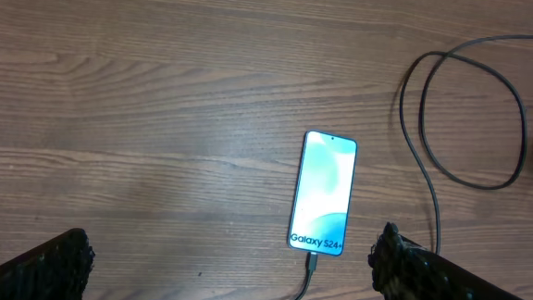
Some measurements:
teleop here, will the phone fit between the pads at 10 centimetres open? yes
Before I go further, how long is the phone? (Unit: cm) 15.6
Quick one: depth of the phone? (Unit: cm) 40.9
